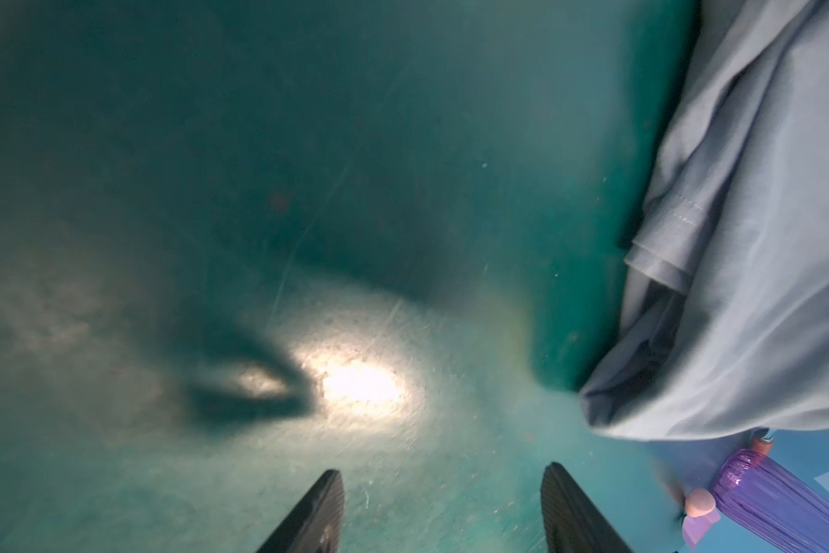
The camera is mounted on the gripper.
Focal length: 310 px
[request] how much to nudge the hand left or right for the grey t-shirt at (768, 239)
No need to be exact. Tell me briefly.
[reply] Probably 14 cm right.
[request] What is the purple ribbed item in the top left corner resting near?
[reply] The purple ribbed item is in the bottom right corner, not the top left, and it is near the cloth.
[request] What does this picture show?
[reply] A shiny, scuffed green surface with a crumpled grey cloth at the right, a see-through purple ribbed item in the lower right corner, and two dark gripper tips at the bottom edge.
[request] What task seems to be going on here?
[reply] Probably handling or picking up a piece of cloth.
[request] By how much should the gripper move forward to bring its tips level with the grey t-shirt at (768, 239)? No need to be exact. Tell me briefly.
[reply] 6 cm.
